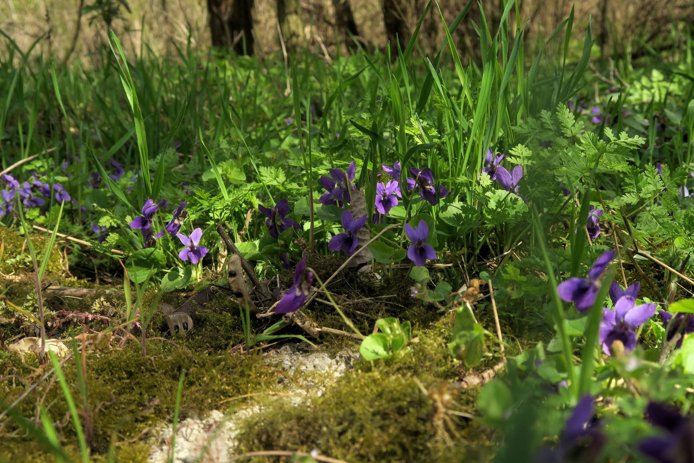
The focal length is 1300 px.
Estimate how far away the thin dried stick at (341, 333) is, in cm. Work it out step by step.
Edges: (315, 327), (363, 337)
True size: about 2.1 cm
Size in pixels = sqrt((363 - 315)^2 + (337 - 327)^2) = 49 px
Depth = focal length * true size / size in pixels = 1300 * 2.1 / 49 = 55.7 cm
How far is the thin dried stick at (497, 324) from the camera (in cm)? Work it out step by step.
Edges: (489, 278), (504, 361)
True size: about 3.6 cm
Size in pixels = sqrt((504 - 489)^2 + (361 - 278)^2) = 84 px
Depth = focal length * true size / size in pixels = 1300 * 3.6 / 84 = 55.7 cm
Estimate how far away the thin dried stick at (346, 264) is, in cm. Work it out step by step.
Edges: (304, 304), (398, 223)
True size: about 5.6 cm
Size in pixels = sqrt((398 - 304)^2 + (304 - 223)^2) = 124 px
Depth = focal length * true size / size in pixels = 1300 * 5.6 / 124 = 58.7 cm
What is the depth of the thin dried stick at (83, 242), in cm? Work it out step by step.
Edges: (32, 226), (124, 254)
True size: about 5.3 cm
Size in pixels = sqrt((124 - 32)^2 + (254 - 226)^2) = 96 px
Depth = focal length * true size / size in pixels = 1300 * 5.3 / 96 = 71.8 cm
